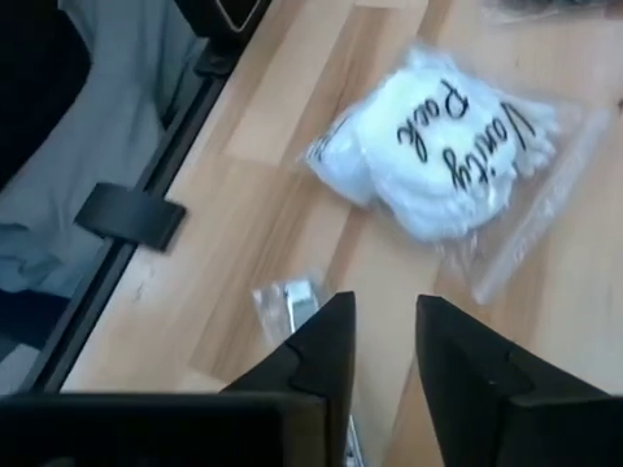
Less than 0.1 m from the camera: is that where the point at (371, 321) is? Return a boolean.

False

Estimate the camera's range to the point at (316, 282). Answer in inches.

7.0 in.

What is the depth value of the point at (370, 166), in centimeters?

16.6 cm.

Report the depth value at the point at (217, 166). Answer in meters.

0.220 m.

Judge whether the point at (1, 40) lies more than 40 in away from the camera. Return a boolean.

False

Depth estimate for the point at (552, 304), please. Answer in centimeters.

14.7 cm.

